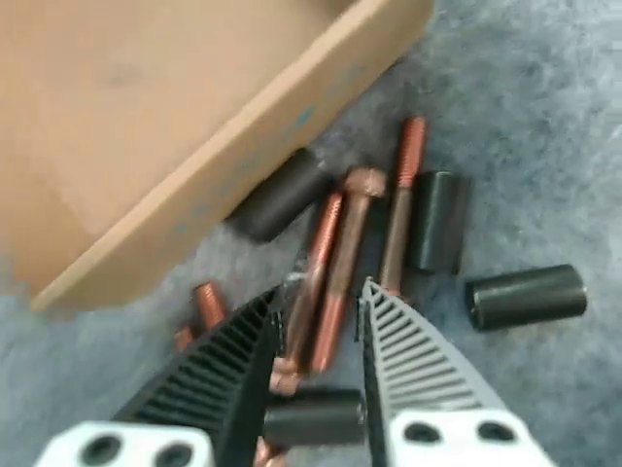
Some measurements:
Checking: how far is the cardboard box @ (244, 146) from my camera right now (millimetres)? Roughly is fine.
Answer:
133 millimeters
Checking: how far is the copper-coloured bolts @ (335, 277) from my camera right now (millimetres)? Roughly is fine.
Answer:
164 millimeters
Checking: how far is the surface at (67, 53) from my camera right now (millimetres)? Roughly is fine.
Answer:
197 millimeters
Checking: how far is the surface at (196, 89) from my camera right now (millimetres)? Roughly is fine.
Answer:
186 millimeters
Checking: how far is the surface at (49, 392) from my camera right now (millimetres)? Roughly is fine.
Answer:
185 millimeters
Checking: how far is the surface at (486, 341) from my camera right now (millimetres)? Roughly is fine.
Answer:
162 millimeters
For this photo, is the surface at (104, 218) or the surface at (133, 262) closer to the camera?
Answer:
The surface at (133, 262)
